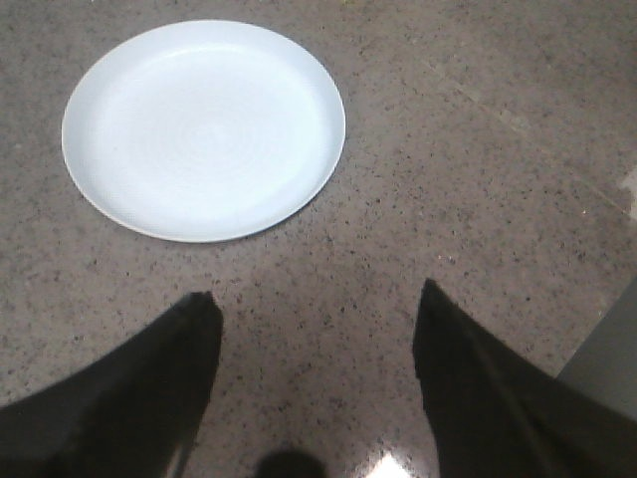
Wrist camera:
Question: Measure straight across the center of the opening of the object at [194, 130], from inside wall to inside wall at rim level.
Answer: 174 mm

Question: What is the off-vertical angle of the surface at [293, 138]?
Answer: 88°

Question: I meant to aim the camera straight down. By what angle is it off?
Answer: 25°

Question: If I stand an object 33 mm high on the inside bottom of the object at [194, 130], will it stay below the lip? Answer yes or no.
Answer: no

